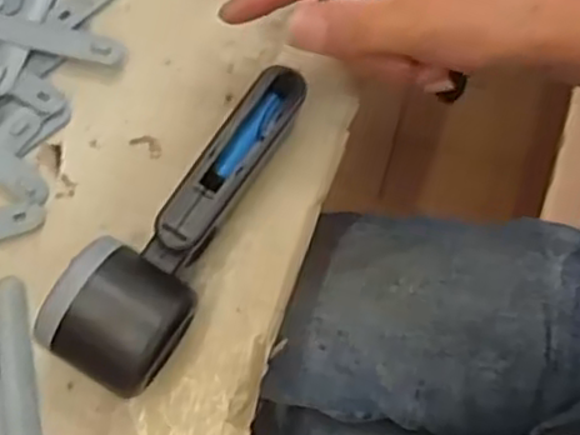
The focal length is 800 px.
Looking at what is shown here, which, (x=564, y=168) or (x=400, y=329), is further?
(x=564, y=168)

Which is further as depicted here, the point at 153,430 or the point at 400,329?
the point at 400,329

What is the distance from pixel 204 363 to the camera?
386 mm

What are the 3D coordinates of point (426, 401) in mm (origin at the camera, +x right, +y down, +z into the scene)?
(85, 115, 496)

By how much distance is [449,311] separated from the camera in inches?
19.14

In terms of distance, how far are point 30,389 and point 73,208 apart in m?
0.091

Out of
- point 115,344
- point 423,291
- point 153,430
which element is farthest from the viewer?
point 423,291

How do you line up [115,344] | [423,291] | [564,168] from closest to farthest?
1. [115,344]
2. [423,291]
3. [564,168]

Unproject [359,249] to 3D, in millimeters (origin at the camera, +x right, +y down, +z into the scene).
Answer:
(43, 20, 499)

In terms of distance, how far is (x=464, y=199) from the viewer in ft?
3.553

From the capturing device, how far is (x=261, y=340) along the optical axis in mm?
378

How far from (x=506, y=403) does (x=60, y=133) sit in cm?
31.0

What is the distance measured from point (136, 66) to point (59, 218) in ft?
0.290

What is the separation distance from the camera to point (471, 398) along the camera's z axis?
49.4 cm

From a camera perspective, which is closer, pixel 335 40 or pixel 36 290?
pixel 335 40

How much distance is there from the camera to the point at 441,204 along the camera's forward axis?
1.093 m

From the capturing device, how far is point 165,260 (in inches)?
14.15

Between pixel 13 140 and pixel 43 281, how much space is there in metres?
0.071

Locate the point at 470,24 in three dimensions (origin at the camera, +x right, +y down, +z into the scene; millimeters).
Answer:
(80, -86, 359)

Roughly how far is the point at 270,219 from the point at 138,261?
0.245 ft

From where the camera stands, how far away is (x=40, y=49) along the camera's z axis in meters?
0.404

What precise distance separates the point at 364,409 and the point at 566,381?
125 mm

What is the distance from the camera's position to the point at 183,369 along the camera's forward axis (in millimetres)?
385
